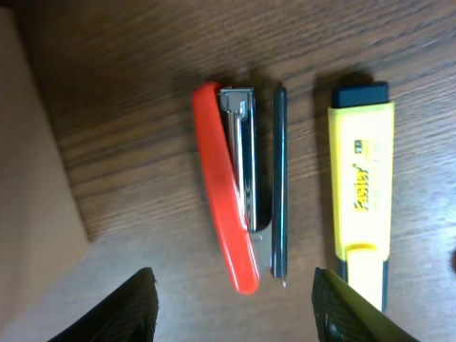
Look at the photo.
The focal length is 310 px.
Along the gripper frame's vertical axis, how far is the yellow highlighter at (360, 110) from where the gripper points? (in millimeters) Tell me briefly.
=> Go 41 mm up.
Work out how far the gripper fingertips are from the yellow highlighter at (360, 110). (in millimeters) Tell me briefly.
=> About 83 mm from the yellow highlighter.
